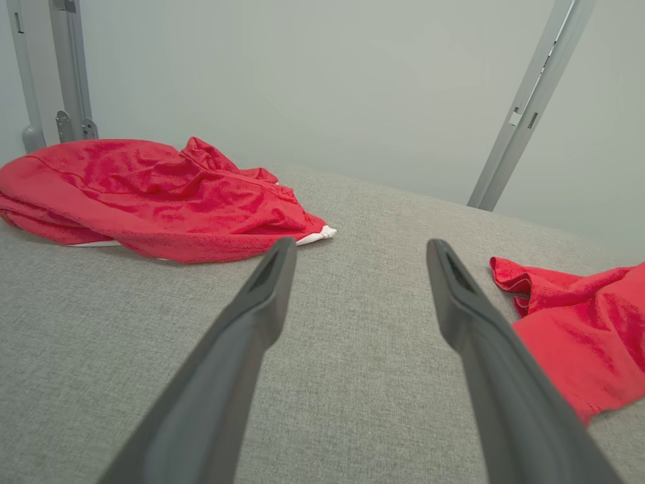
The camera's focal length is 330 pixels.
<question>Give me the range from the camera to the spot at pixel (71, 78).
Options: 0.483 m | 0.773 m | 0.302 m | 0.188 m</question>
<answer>0.773 m</answer>
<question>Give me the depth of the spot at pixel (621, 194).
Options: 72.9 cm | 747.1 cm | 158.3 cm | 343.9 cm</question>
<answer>72.9 cm</answer>
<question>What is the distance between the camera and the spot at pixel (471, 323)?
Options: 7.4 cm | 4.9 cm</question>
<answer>7.4 cm</answer>
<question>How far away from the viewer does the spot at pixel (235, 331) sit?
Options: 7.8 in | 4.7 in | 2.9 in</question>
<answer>2.9 in</answer>
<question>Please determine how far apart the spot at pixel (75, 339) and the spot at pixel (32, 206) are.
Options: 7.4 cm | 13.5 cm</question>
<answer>13.5 cm</answer>
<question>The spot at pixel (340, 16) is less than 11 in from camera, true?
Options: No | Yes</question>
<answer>No</answer>
